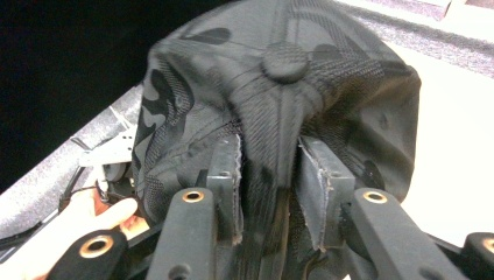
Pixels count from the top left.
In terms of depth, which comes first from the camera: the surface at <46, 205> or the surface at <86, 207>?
The surface at <86, 207>
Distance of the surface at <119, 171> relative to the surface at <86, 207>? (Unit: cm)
6.2 cm
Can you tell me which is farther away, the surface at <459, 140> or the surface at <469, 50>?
The surface at <469, 50>
